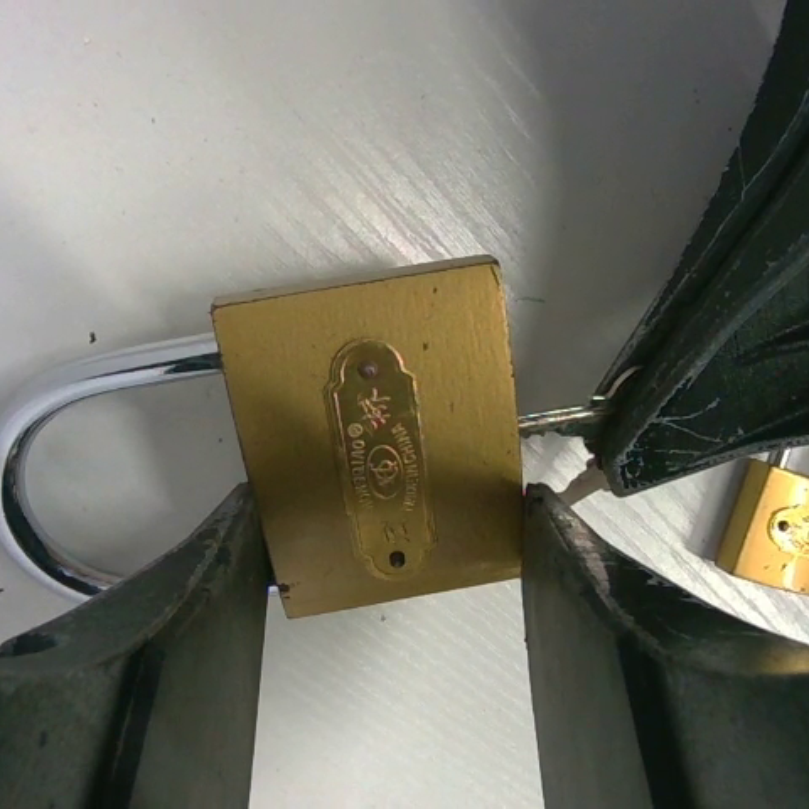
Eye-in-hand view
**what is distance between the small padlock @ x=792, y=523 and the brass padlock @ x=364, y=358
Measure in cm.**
13.2 cm

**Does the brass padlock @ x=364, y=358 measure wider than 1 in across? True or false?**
True

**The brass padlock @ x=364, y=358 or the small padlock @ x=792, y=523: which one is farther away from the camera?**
The small padlock

